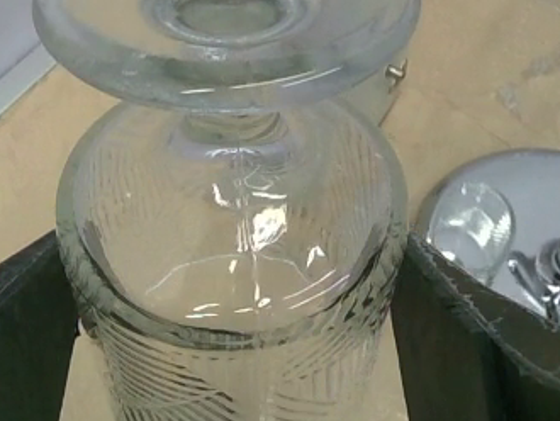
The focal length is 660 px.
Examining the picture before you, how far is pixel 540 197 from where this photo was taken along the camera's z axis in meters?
0.33

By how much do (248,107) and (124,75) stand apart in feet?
0.05

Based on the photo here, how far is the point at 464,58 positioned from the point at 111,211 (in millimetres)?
343

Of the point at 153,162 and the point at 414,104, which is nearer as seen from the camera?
the point at 153,162

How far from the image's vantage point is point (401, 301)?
0.423 ft

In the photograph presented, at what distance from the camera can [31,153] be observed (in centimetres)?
36.5

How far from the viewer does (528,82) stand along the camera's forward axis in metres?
0.40

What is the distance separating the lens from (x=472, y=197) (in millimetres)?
329

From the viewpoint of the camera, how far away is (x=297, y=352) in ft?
0.38

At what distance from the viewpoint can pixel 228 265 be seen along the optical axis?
110mm

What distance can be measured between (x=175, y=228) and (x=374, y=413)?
211 millimetres

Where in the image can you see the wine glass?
(228, 151)

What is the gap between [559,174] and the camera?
336 mm

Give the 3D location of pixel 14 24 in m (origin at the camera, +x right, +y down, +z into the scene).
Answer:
(-0.170, -0.119, 0.409)

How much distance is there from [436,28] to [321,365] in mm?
346

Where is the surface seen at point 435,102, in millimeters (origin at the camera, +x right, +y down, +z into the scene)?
(92, -64, 389)

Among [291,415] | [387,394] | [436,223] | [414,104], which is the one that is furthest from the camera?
[414,104]

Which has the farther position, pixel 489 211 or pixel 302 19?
pixel 489 211
